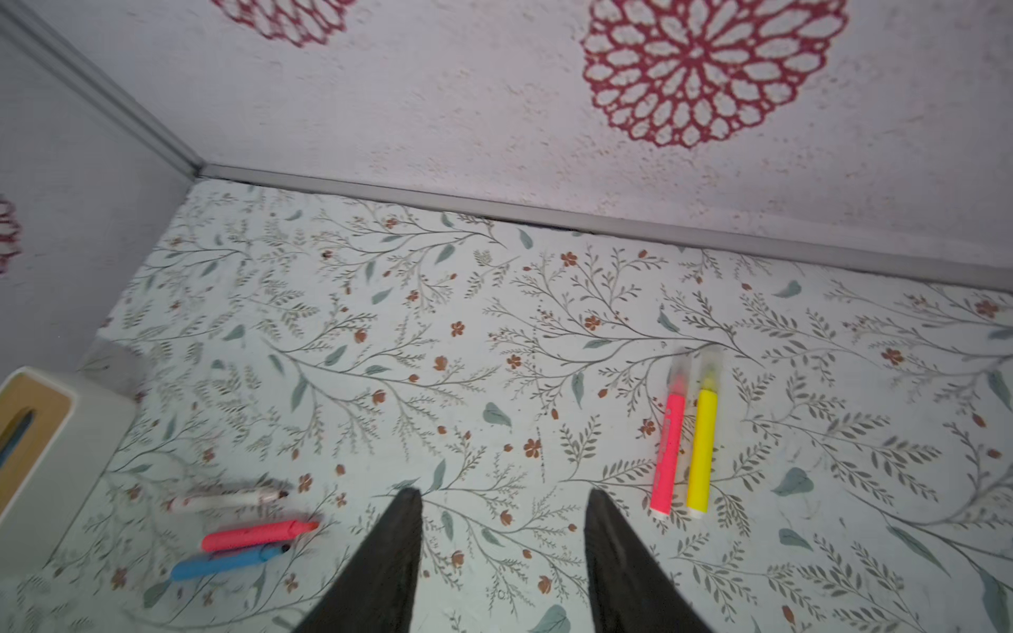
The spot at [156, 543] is 0.0 cm above the work surface.
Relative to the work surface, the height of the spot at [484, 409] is 0.0 cm.
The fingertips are 25.4 cm off the work surface.
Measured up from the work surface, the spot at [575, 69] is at 14.7 cm.
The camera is 35.9 cm above the work surface.
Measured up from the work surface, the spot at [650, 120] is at 10.4 cm.
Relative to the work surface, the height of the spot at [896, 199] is 4.4 cm.
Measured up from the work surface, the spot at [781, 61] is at 15.8 cm.
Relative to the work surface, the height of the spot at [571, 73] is 14.3 cm.
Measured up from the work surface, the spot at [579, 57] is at 15.6 cm.
